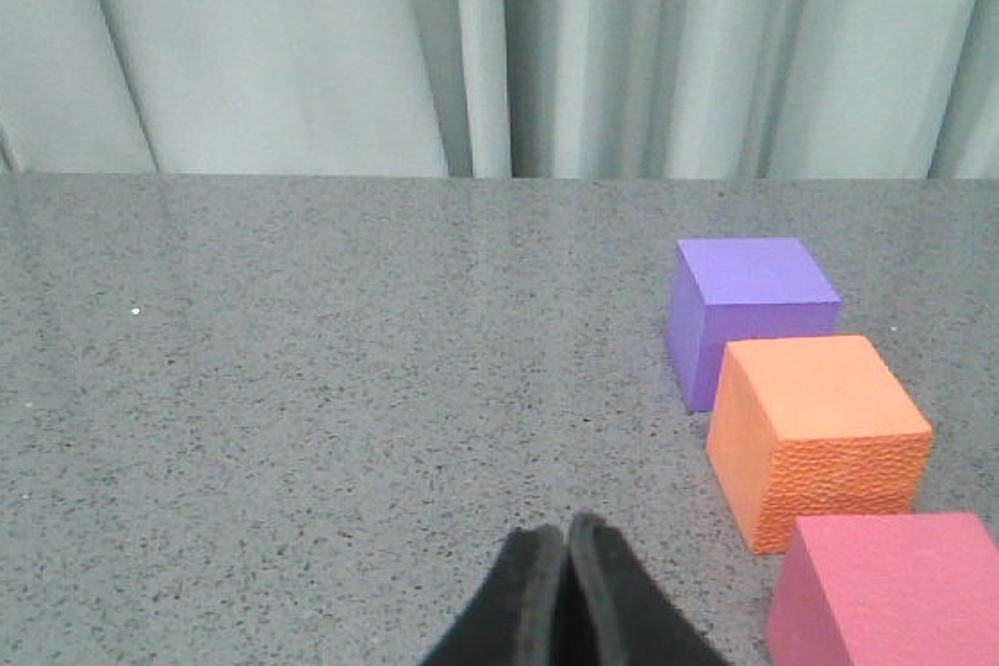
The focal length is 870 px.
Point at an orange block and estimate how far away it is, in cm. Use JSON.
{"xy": [819, 432], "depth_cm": 30.9}
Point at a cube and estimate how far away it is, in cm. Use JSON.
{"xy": [914, 654], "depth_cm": 23.6}
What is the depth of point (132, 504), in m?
0.351
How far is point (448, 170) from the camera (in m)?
0.632
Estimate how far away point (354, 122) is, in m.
0.595
